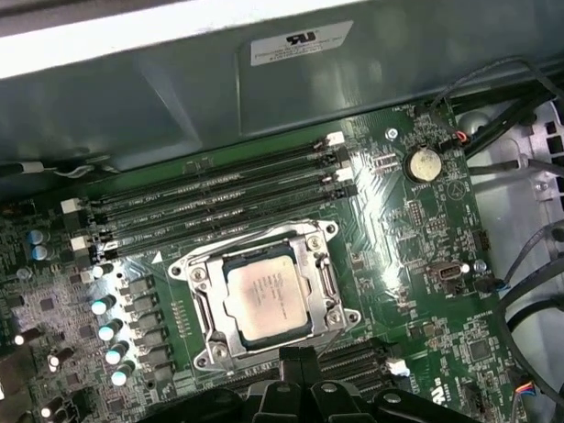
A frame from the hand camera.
How far back from the lens is the green motherboard at <389, 233>?
A) 51 mm B) 224 mm C) 83 mm D) 137 mm
Answer: B) 224 mm
How far back from the lens is pixel <518, 408>?
A) 742 mm B) 232 mm C) 130 mm D) 415 mm
Answer: B) 232 mm
How far back from the lens is pixel <146, 373>?
A) 420 mm B) 207 mm C) 102 mm
Answer: B) 207 mm
How far back from the lens is the silver-framed socket at <201, 317>?
A) 141 mm B) 206 mm C) 301 mm
Answer: B) 206 mm
How far back from the lens is the pale silver cpu at <270, 294>?
A) 105 mm B) 208 mm
Answer: B) 208 mm
How far back from the lens is pixel <224, 247>?
A) 208 mm B) 905 mm C) 100 mm D) 434 mm
Answer: A) 208 mm
How far is pixel <173, 89> from me, looking through this camera?
A) 175 mm B) 120 mm
Answer: B) 120 mm
Am I right that pixel <486, 274> is closer to the camera than pixel <294, 393>, or not?
A) Yes B) No
Answer: B) No
